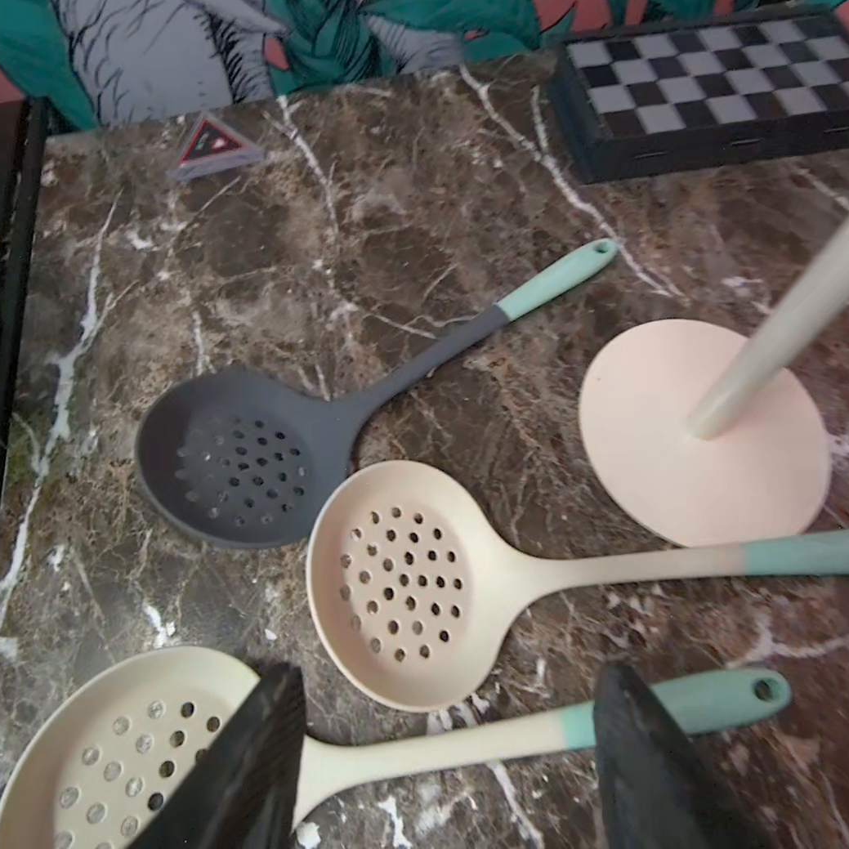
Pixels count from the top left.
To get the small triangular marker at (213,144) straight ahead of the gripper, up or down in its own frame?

Up

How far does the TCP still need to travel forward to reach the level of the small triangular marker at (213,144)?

Around 394 millimetres

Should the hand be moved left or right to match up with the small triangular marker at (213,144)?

Left

